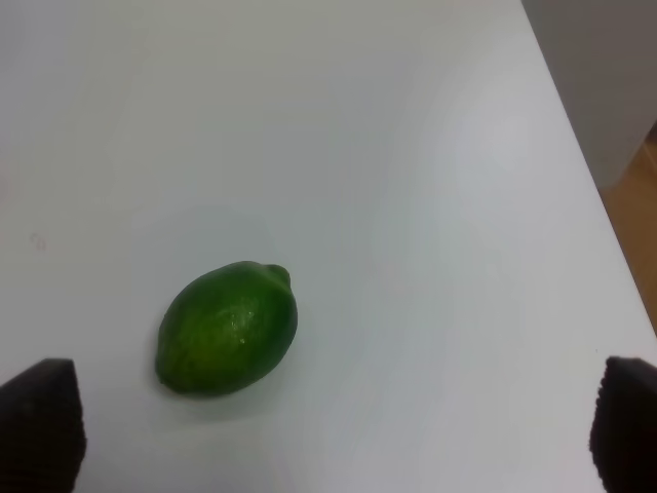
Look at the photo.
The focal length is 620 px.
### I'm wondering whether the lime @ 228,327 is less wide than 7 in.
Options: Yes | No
Yes

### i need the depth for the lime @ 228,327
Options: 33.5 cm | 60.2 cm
33.5 cm

